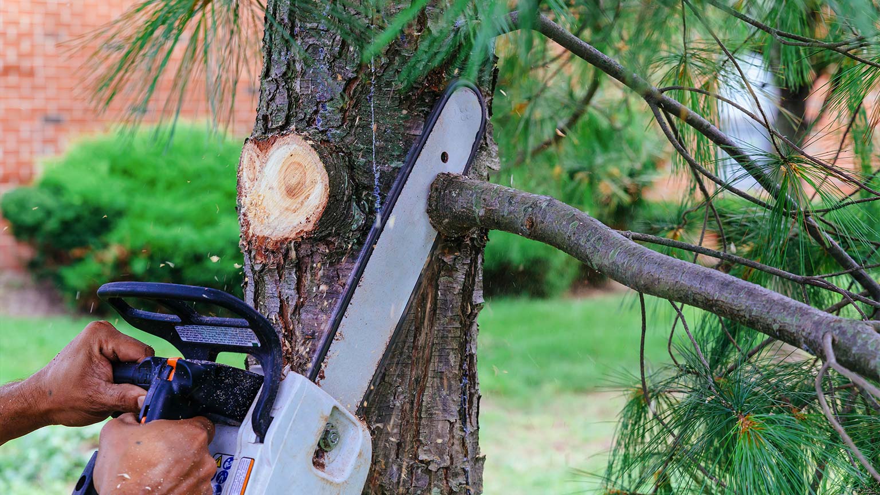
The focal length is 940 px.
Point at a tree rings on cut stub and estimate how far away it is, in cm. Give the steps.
Position in the image: (281, 188)
Edge pixels: (275, 242), (286, 134)
Apparent span = √((286 − 275)² + (242 − 134)²) = 109 px
True span ≈ 11.5 cm
Distance = focal length × true span ÷ apparent span = 940 × 11.5 ÷ 109 = 99.2 cm
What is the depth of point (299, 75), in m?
1.044
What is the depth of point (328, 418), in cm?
93.1
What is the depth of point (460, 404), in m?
1.094
